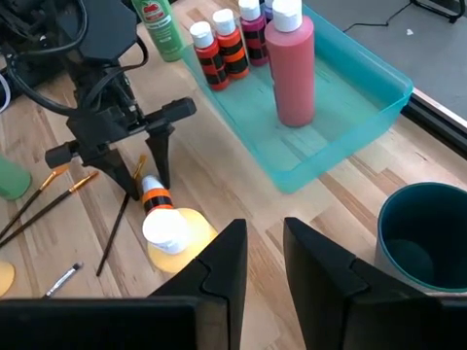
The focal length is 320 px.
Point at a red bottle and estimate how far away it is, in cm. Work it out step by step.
Position in the image: (206, 45)
Edge pixels: (196, 22), (222, 88)
Apparent size = √((222 - 196)² + (88 - 22)²) = 71 px
Physical size ≈ 9.9 cm
Distance = focal length × physical size / apparent size = 320 × 9.9 / 71 = 44.6 cm
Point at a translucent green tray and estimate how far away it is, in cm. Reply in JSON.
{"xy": [364, 90], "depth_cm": 41.4}
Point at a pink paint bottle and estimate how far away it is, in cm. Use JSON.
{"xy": [251, 17], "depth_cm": 42.0}
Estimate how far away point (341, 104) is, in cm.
42.2
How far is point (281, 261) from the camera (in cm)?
34.4
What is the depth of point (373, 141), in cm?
38.9
